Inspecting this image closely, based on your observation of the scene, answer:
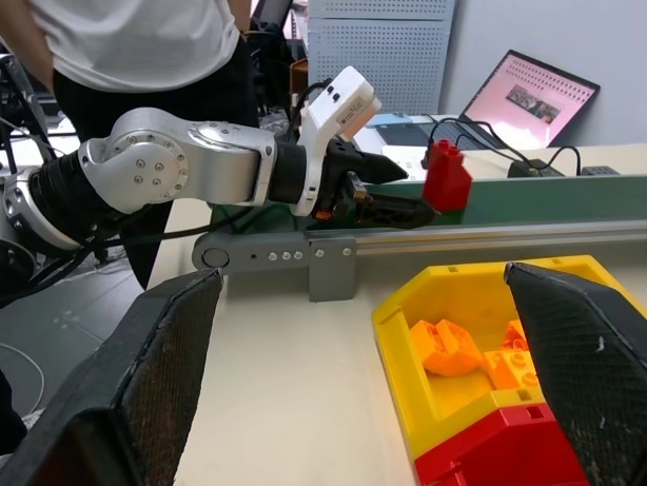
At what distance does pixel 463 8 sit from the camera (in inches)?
53.52

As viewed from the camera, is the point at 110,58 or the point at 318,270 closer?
the point at 318,270

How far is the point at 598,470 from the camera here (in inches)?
2.75

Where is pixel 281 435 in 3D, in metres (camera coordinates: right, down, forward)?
(-0.029, 0.134, 0.287)

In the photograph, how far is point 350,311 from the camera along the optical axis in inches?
14.79

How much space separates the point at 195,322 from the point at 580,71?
1.07 m

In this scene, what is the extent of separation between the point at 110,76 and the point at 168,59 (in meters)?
0.10

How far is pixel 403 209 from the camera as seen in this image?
320 mm

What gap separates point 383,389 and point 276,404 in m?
0.08

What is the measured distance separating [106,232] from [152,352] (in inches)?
10.97

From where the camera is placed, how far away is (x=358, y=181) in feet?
1.02

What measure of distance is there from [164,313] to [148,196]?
0.786ft

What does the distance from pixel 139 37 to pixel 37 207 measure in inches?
21.37

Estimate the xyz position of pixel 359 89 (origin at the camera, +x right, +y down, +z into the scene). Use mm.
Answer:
(25, -105, 283)

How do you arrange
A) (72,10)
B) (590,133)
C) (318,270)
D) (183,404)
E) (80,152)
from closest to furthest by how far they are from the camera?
(183,404), (80,152), (318,270), (72,10), (590,133)

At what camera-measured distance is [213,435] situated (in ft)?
0.94

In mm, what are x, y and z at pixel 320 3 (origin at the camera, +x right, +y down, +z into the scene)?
(-7, -739, 1270)

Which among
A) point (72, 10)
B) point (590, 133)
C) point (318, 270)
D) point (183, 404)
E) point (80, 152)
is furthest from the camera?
point (590, 133)

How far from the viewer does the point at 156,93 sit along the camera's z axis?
0.76 meters

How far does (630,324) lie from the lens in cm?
6.7

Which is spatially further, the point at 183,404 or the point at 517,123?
the point at 517,123

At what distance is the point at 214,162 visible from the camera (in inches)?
11.34
